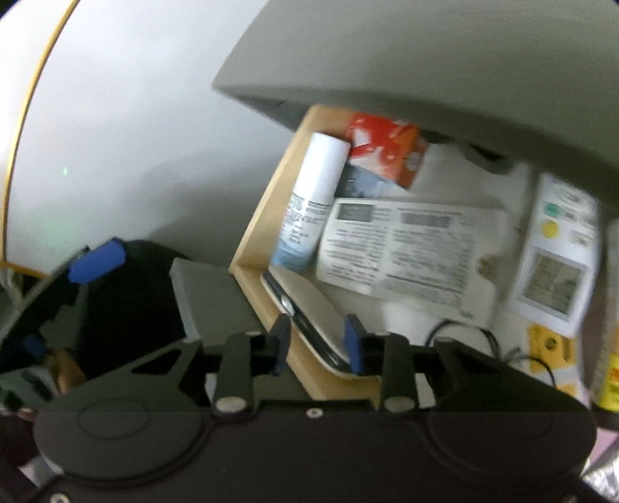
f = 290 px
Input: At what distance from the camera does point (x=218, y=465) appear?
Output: about 1.5in
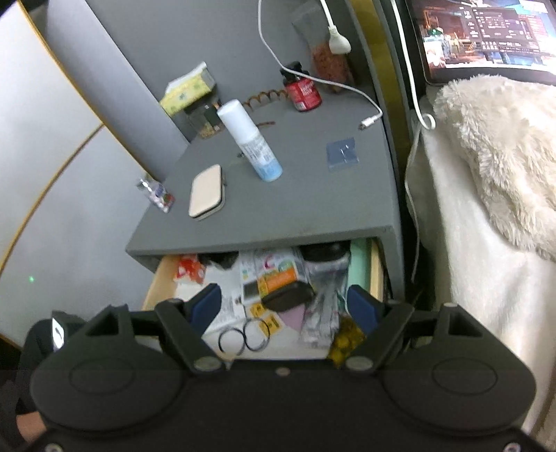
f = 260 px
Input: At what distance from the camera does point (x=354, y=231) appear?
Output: about 10.4in
